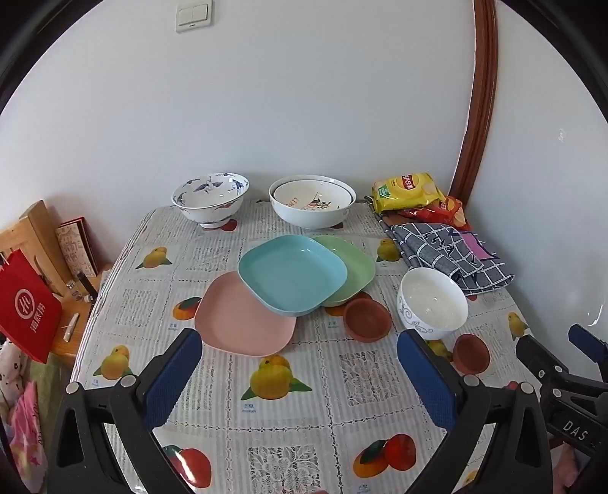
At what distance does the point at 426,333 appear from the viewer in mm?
283

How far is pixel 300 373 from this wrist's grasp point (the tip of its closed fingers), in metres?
0.185

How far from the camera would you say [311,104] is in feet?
1.572

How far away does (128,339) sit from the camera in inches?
11.28

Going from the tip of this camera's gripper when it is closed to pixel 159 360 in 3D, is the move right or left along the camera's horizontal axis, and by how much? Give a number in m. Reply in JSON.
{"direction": "left", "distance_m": 0.053}

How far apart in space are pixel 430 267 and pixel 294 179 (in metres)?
0.387

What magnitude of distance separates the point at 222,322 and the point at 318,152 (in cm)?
47.6

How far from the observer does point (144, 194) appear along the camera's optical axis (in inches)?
21.60

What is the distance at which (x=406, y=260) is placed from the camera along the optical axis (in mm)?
440

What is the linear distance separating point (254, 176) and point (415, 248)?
43.4 cm

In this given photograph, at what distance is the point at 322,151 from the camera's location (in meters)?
0.564

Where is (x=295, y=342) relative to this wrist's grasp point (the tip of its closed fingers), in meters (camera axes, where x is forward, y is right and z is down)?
(0.186, -0.007, 0.073)

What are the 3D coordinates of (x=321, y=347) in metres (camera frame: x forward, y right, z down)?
(0.312, 0.030, 0.115)

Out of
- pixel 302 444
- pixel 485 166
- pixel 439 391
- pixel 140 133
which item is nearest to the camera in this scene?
pixel 439 391

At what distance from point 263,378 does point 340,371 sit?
0.334 ft

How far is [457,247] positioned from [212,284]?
0.507m

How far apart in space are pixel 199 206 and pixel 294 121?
0.318 meters

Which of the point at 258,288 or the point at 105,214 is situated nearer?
the point at 258,288

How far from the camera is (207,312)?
326 mm

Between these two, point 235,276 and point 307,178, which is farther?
point 307,178

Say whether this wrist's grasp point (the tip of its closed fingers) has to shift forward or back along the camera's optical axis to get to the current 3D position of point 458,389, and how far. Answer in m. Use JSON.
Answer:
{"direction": "back", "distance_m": 0.072}

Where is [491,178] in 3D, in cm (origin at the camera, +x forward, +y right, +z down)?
(50.5, 59.2, -26.9)

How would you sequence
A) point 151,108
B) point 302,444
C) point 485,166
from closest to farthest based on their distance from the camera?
point 302,444
point 151,108
point 485,166

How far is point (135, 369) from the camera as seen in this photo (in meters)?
0.254

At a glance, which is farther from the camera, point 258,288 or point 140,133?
point 140,133

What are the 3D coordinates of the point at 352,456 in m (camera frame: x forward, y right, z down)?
(0.199, 0.061, 0.222)

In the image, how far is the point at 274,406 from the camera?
0.247 m
